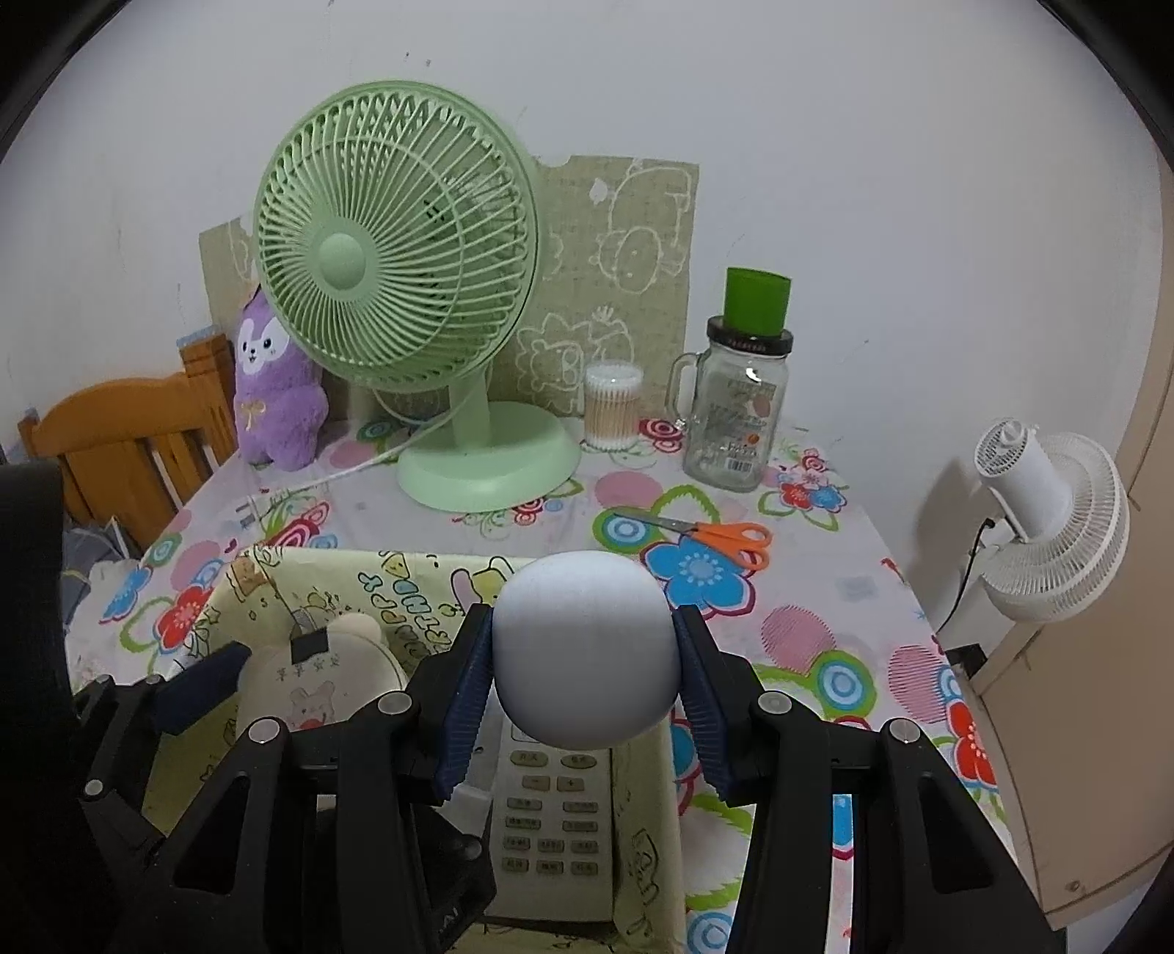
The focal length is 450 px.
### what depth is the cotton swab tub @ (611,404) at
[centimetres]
41.0 centimetres.

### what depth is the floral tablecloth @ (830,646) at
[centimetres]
25.4 centimetres.

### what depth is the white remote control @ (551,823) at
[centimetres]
13.2 centimetres.

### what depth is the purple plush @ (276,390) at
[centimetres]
37.6 centimetres.

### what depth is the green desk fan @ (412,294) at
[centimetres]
22.3 centimetres.

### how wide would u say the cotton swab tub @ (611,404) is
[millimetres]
Roughly 50 millimetres.

